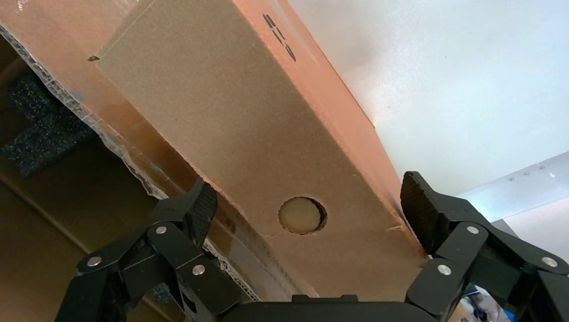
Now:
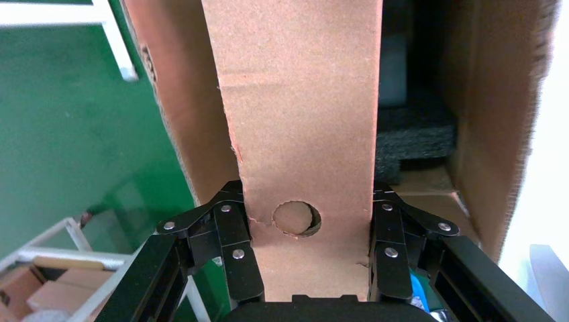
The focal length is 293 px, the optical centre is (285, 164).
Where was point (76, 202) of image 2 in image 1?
out of view
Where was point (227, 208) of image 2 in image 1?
on the gripper
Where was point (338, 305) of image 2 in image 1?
on the gripper
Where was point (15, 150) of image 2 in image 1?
out of view
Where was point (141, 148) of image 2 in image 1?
hidden
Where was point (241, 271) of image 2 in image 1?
on the gripper
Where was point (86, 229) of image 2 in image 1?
out of view
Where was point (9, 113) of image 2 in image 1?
out of view
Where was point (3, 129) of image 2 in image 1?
out of view
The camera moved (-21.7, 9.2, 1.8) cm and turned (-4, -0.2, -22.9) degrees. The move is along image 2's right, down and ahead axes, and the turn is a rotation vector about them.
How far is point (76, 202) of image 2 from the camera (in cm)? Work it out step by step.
Match in image 1: out of view, so can't triangulate
Estimated depth ≈ 157.9 cm
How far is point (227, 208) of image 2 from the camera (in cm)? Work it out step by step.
Match in image 1: it moves with the camera, so can't triangulate
Estimated depth ≈ 12.4 cm
